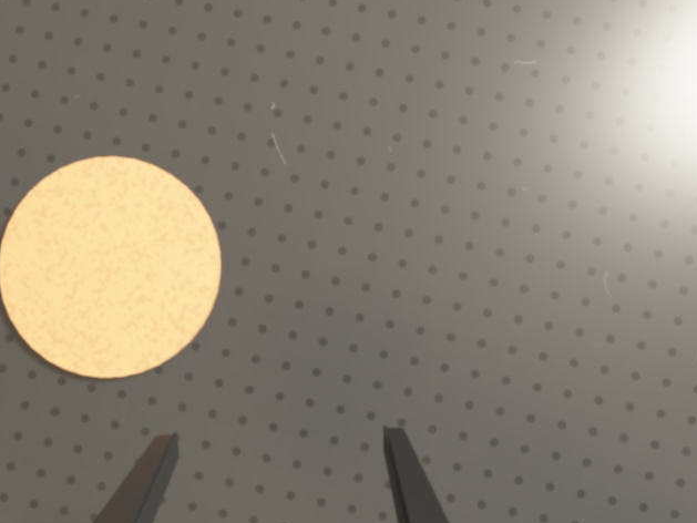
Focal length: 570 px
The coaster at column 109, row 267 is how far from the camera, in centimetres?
22.8cm
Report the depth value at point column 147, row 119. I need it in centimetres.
23.5cm
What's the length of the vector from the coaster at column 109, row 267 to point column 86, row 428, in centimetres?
6.6cm
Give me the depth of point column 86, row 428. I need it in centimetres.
22.9cm
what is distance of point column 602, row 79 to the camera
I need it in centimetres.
24.0cm
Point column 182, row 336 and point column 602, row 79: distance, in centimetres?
20.2cm
